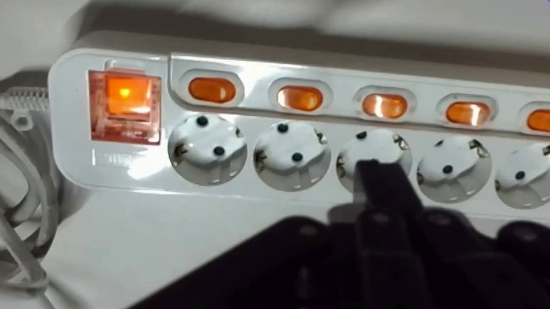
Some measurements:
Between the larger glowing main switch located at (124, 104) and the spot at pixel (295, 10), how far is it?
9.8 centimeters.
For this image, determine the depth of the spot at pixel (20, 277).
30.2 centimeters.
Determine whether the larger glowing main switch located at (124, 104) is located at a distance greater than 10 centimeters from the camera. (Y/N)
Y.
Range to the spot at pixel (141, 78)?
24.2 centimeters.
